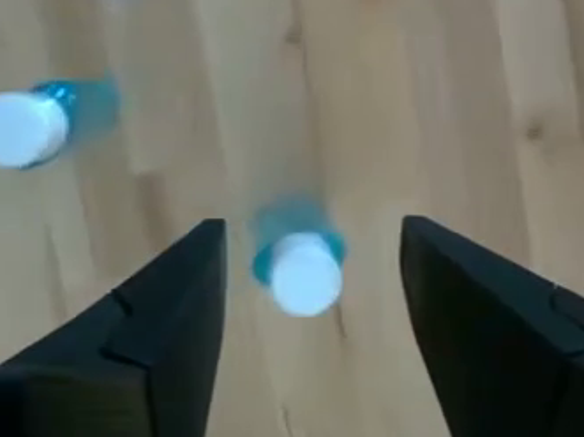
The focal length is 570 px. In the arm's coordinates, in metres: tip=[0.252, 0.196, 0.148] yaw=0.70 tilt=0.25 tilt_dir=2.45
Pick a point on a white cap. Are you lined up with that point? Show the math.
White cap: pixel (304, 270)
Spot straight below the gripper: (309, 151)
Gap right in the picture ≈ -0.003 m
Gap up in the picture ≈ -0.027 m
Picture right, in the arm's axes = (cos(yaw), sin(yaw)) = (cos(0.70), sin(0.70)) = (0.765, 0.644)
Picture up, in the arm's axes = (-sin(yaw), cos(yaw)) = (-0.644, 0.765)
Move = gap right × picture right + gap up × picture up = -0.003 × (0.765, 0.644) + (-0.027) × (-0.644, 0.765) = (0.015, -0.023) m
Goal = tip + move = (0.252, 0.196) + (0.015, -0.023) = (0.267, 0.173) m
Length of the move = √(0.015² + (-0.023)²) = 0.027 m
Lined up (within 0.02 m)? 0.027 ≥ 0.02, so no
